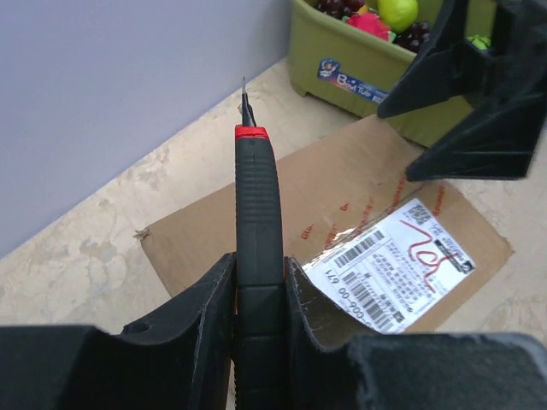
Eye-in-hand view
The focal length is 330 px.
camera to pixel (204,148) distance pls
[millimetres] It's about 528 millimetres away.
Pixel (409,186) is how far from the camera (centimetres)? Maybe 30 centimetres.
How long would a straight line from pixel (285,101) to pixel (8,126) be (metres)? It comes to 0.40 metres.
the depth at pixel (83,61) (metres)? Looks like 0.35 metres.
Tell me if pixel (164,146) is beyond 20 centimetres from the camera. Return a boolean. true
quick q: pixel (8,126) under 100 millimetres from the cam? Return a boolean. false
